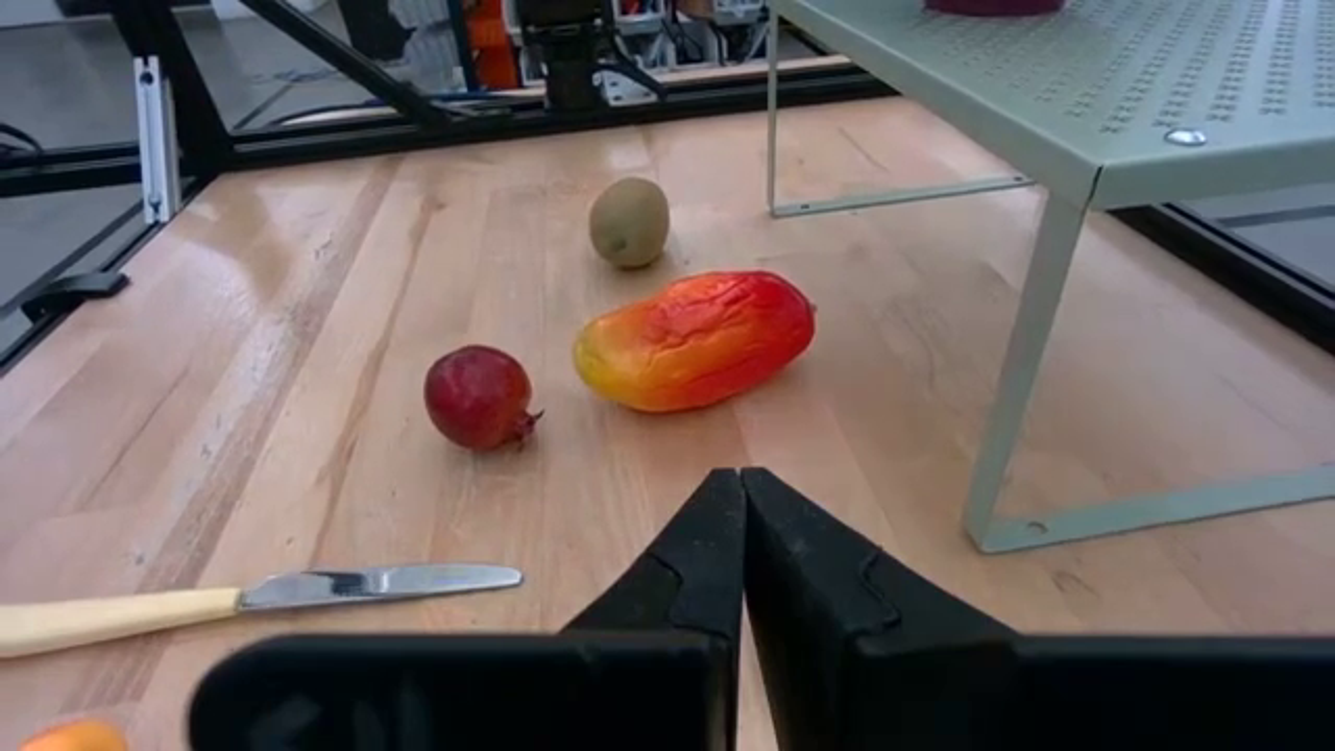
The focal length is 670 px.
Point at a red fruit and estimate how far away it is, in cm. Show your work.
Pixel: (480, 389)
Endpoints: (464, 346), (493, 447)
Apparent span = √((493 - 464)² + (447 - 346)²) = 105 px
Actual span ≈ 4.9 cm
Distance from the camera = focal length · actual span / apparent span = 670 · 4.9 / 105 = 31.3 cm
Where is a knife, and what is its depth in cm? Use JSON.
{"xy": [44, 626], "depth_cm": 25.2}
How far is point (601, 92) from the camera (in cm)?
70.1
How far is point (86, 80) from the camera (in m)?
3.05
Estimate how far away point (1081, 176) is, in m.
0.17
